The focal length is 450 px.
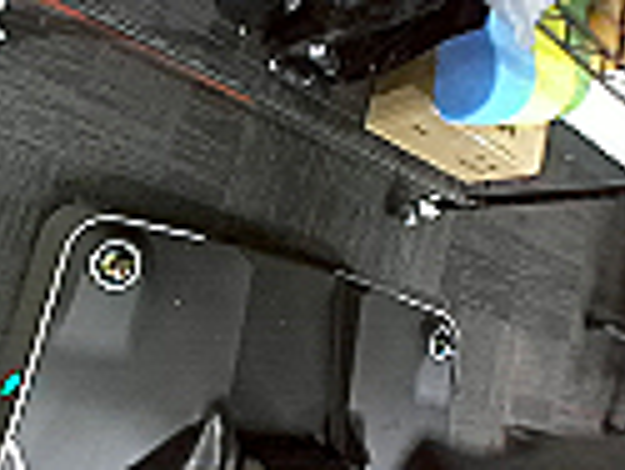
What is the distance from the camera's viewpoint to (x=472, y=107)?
0.607 metres

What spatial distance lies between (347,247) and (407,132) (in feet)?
1.118

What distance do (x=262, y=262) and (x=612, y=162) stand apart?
134.9 cm

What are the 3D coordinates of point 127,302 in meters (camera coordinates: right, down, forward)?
(-0.209, 0.076, 0.488)

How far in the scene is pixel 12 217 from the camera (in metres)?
0.649

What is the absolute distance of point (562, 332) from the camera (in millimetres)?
1507

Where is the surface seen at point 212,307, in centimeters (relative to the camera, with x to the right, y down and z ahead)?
(-12.6, 9.1, 55.1)

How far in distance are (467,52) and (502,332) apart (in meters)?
0.964

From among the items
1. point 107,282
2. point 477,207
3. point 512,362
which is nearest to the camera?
point 107,282

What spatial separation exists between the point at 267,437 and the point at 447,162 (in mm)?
565

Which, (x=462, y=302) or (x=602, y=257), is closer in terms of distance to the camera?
(x=462, y=302)

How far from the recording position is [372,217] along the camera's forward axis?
1.068 meters

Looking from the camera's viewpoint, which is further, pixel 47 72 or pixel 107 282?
pixel 47 72

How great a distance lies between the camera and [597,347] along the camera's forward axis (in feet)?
5.322

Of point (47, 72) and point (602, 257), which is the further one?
point (602, 257)

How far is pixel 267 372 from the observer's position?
0.616 m

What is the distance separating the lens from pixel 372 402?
0.676 metres

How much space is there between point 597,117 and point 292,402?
3.927ft

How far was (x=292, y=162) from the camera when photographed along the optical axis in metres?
0.945

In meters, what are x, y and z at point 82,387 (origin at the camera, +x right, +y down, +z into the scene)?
(-0.243, 0.161, 0.449)

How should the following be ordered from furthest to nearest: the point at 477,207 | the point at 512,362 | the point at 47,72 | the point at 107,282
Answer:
the point at 512,362 > the point at 477,207 > the point at 47,72 > the point at 107,282

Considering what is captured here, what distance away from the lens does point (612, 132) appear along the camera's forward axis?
134.7 centimetres

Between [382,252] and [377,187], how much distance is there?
6.08 inches
